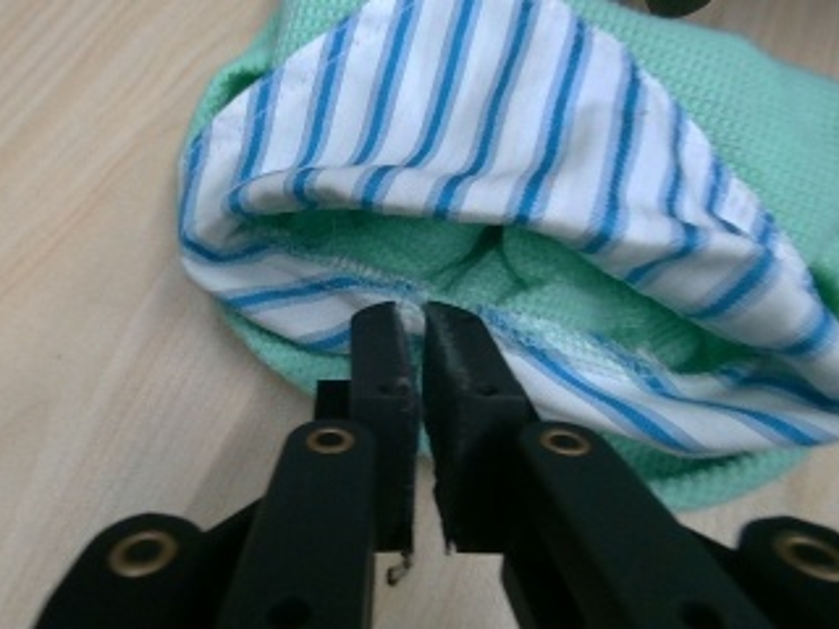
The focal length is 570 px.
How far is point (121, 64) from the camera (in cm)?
16.8
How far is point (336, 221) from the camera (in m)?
0.116
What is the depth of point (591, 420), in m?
0.098
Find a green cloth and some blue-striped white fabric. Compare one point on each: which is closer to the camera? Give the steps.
Green cloth: pixel (800, 129), depth ≈ 13.2 cm
Blue-striped white fabric: pixel (465, 111), depth ≈ 11.1 cm
Depths: 11.1 < 13.2
Closer to the camera: blue-striped white fabric
